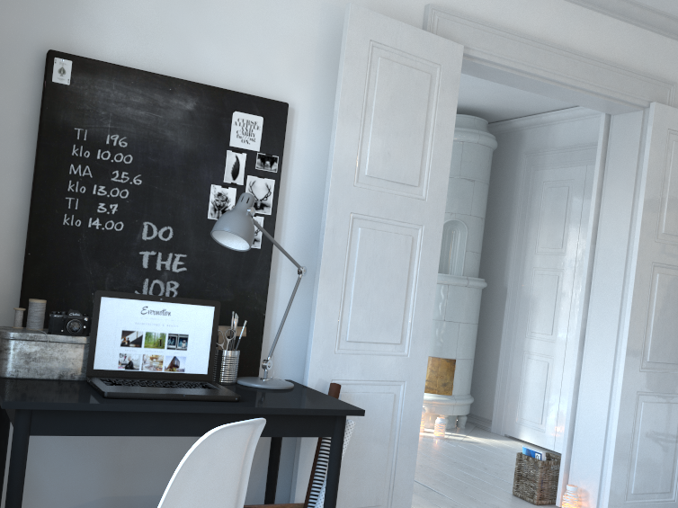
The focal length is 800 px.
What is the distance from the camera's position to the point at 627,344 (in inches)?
168

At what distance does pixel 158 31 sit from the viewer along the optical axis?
125 inches

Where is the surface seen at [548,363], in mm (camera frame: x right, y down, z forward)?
(1727, 902, 6479)

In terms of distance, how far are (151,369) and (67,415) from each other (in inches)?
18.8

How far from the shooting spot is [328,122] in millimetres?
3523

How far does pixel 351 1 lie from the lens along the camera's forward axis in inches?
140

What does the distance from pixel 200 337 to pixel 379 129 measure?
1.23 m

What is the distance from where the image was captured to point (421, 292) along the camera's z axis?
3.66 m

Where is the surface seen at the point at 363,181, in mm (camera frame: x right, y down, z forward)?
(107, -312, 3447)

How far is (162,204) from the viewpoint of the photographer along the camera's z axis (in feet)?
10.3

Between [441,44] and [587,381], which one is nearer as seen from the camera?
[441,44]

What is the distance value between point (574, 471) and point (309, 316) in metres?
2.04

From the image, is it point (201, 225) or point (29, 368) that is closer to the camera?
point (29, 368)

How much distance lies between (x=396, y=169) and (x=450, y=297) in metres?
3.39

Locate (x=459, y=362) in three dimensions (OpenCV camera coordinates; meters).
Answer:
(1.04, 0.94, 6.80)

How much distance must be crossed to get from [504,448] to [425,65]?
3730mm

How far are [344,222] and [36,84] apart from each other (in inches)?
51.1

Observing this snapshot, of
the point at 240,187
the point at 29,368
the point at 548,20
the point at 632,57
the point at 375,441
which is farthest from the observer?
the point at 632,57

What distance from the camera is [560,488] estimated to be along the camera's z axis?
4.57 metres

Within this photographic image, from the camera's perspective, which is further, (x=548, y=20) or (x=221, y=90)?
(x=548, y=20)

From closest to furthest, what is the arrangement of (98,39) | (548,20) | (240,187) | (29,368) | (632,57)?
(29,368) < (98,39) < (240,187) < (548,20) < (632,57)

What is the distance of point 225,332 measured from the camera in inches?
122

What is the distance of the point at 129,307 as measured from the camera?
277 cm
